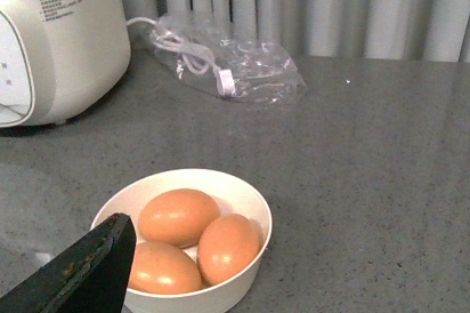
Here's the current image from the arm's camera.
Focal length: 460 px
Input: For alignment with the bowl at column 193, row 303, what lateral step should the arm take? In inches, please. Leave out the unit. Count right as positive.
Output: -2
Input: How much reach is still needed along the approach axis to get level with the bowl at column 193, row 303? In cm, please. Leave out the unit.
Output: 10
